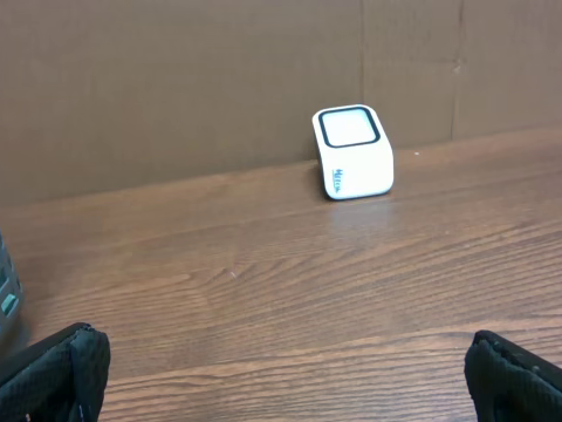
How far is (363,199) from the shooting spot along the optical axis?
491 mm

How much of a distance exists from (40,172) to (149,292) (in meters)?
0.392

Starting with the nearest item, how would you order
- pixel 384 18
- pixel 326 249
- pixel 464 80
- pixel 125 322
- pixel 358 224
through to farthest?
pixel 125 322, pixel 326 249, pixel 358 224, pixel 384 18, pixel 464 80

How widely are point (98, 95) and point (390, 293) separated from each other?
508mm

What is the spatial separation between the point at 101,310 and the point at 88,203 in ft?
0.906

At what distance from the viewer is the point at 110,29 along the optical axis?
53.3 centimetres

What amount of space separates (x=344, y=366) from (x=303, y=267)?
12.3 cm

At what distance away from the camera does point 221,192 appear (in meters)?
0.564

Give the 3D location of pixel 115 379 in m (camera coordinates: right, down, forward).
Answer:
(-0.131, 0.133, 0.299)

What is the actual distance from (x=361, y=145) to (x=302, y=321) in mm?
248

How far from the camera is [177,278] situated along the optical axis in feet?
1.315

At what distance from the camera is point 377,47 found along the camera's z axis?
55.6 cm

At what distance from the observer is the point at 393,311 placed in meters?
0.322

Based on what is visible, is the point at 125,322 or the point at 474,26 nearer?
the point at 125,322

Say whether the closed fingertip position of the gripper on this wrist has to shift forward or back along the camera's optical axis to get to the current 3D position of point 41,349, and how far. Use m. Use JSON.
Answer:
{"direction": "back", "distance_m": 0.019}

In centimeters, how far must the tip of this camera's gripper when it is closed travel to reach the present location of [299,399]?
19.5

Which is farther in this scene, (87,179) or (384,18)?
(87,179)

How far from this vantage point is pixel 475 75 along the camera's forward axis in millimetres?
582

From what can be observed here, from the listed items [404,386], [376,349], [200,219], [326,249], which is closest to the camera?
[404,386]

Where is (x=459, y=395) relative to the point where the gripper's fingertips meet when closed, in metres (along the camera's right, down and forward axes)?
(0.119, 0.089, 0.154)

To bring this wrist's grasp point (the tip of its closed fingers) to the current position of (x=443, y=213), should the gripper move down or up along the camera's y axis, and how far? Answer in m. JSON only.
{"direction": "up", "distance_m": 0.031}

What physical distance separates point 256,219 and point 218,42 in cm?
26.7

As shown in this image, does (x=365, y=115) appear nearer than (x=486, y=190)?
No

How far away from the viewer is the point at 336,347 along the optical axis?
11.71 inches

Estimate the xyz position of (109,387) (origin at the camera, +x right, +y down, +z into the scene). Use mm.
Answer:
(-132, 136, 293)

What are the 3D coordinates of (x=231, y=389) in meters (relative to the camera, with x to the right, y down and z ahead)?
(-0.036, 0.131, 0.277)

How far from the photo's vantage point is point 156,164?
24.89 inches
